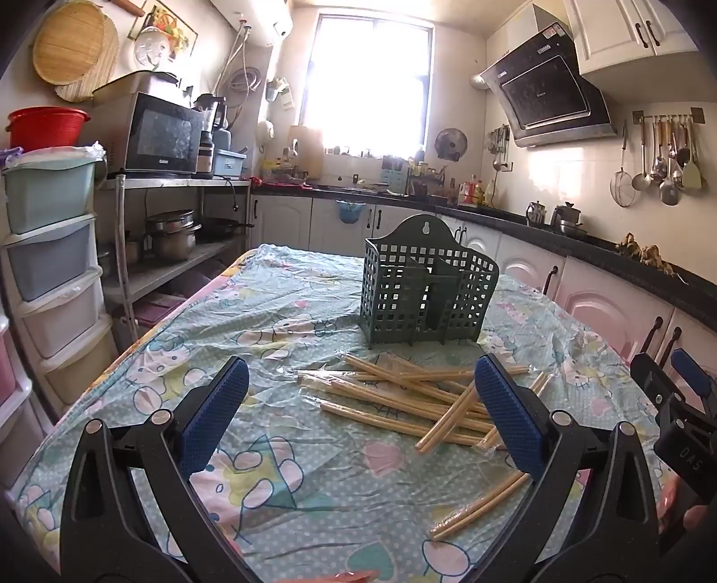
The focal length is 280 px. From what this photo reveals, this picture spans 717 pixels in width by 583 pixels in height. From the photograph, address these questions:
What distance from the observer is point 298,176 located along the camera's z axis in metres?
2.055

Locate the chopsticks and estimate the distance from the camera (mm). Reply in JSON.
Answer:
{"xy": [403, 395], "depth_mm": 258}

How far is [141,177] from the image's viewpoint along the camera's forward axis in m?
0.632

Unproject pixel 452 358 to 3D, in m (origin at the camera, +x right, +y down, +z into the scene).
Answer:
(0.121, 0.093, 0.329)

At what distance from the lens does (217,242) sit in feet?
4.548

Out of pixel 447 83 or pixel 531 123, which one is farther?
pixel 447 83

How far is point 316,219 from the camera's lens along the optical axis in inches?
68.92

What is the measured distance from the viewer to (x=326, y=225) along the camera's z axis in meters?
1.765

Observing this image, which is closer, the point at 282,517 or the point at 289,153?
the point at 282,517

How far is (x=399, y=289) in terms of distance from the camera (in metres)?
0.326

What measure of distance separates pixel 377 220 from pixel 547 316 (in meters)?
1.400

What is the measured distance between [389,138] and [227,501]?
251.8 centimetres

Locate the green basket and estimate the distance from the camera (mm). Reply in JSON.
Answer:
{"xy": [426, 292], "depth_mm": 347}

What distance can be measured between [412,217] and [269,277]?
1.012ft

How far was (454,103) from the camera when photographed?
1.997m

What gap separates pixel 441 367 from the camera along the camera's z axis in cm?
31.1

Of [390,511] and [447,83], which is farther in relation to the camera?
[447,83]

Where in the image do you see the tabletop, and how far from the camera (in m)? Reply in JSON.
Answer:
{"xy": [135, 359], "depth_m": 0.225}

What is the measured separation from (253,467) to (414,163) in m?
2.340

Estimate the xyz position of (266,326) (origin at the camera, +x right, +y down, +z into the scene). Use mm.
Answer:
(-121, 55, 352)
